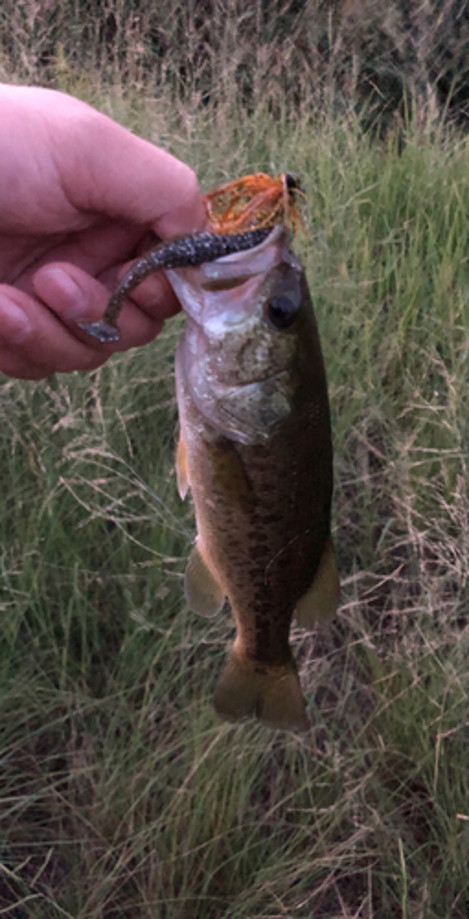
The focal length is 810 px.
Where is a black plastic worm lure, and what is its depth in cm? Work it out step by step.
Position in the image: (170, 260)
Edges: (80, 324), (271, 226)
Size in the image = √((271 - 80)² + (324 - 226)²) = 215 px
True size ≈ 6.9 cm
Distance = focal length × true size / size in the image = 810 × 6.9 / 215 = 26.0 cm
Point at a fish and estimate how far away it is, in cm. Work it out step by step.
Position in the image: (251, 438)
Edges: (228, 184), (273, 725)
Size in the image = √((273 - 228)² + (725 - 184)²) = 543 px
True size ≈ 19.0 cm
Distance = focal length × true size / size in the image = 810 × 19.0 / 543 = 28.3 cm
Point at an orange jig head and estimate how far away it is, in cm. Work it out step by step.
Position in the image: (256, 203)
Edges: (206, 210), (304, 197)
Size in the image = √((304 - 206)² + (210 - 197)²) = 99 px
True size ≈ 3.4 cm
Distance = focal length × true size / size in the image = 810 × 3.4 / 99 = 27.8 cm
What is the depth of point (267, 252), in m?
0.267
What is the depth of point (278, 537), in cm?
29.3
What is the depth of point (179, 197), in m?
0.305
